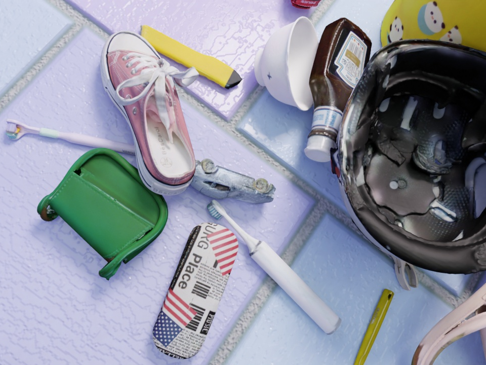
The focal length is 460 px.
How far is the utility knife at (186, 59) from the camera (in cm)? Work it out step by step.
Edges: (140, 30), (239, 83)
Actual span across the line of sight: about 15.2 cm
Apparent span = sqrt((239 - 140)^2 + (83 - 30)^2) = 112 px
Depth = focal length * actual span / apparent span = 460 * 15.2 / 112 = 62.4 cm
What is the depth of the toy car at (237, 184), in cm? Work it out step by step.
Edges: (195, 171), (273, 199)
Actual span across the line of sight: about 10.4 cm
Apparent span = sqrt((273 - 195)^2 + (199 - 171)^2) = 83 px
Depth = focal length * actual span / apparent span = 460 * 10.4 / 83 = 57.6 cm
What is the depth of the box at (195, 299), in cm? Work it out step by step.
Edges: (221, 225), (170, 356)
Actual span across the line of sight: about 16.9 cm
Apparent span = sqrt((221 - 170)^2 + (356 - 225)^2) = 141 px
Depth = focal length * actual span / apparent span = 460 * 16.9 / 141 = 55.1 cm
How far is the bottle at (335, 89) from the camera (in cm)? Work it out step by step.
Edges: (356, 25), (306, 156)
Actual span across the line of sight: about 18.5 cm
Apparent span = sqrt((356 - 306)^2 + (156 - 25)^2) = 140 px
Depth = focal length * actual span / apparent span = 460 * 18.5 / 140 = 60.8 cm
